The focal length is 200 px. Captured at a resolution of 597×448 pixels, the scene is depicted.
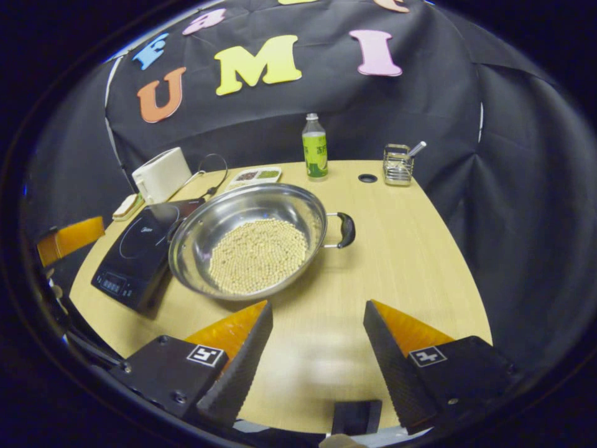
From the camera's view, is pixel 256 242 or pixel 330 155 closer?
pixel 256 242

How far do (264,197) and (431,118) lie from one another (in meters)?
0.720

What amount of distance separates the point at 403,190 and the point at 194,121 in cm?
85.2

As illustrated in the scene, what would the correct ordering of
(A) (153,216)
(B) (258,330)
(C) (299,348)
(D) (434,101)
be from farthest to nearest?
(D) (434,101) → (A) (153,216) → (C) (299,348) → (B) (258,330)

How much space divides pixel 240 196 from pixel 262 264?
177 millimetres

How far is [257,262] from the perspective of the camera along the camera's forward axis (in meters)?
0.320

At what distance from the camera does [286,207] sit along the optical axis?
15.17 inches

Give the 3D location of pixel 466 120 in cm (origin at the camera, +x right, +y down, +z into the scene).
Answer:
(66.4, -49.5, 47.3)

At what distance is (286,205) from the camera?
385 mm

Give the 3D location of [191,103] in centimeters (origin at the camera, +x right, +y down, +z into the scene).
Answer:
(-47.3, -58.0, 60.5)

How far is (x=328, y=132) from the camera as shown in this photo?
2.220ft

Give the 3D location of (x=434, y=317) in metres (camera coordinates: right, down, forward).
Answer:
(0.188, 0.149, 0.201)

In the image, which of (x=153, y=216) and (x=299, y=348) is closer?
(x=299, y=348)

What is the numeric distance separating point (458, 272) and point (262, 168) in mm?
620

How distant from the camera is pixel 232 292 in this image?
274mm

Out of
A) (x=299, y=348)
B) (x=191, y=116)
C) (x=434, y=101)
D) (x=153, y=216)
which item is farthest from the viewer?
(x=191, y=116)

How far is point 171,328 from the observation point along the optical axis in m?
0.237

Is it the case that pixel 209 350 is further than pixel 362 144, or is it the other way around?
pixel 362 144

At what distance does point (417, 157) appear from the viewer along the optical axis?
663mm

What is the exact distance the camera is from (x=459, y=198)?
2.325 ft

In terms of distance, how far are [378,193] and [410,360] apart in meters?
0.458

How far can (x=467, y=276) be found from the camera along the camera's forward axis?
233 millimetres

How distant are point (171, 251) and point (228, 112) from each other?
2.187 ft
